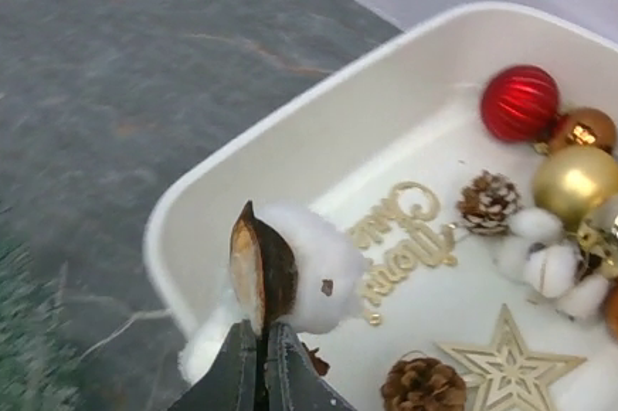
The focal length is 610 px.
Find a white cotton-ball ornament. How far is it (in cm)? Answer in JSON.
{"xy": [580, 302], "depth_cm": 37.2}
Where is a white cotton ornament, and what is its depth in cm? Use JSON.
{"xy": [550, 267], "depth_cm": 36.6}
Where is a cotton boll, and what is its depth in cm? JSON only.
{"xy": [329, 260], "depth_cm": 15.1}
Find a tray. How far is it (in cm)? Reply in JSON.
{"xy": [380, 129], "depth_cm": 46.6}
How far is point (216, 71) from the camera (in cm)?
54.4
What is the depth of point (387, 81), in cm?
44.1
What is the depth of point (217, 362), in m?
0.11
